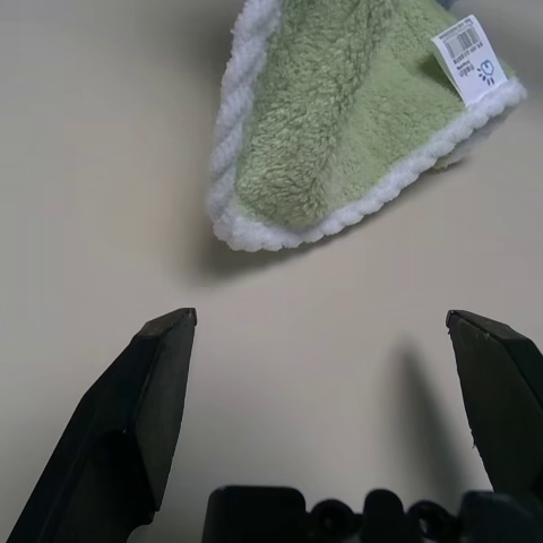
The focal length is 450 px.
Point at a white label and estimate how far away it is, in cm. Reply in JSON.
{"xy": [466, 57], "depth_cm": 17.1}
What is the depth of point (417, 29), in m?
0.180
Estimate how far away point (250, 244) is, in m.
0.134
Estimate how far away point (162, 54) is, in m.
0.224
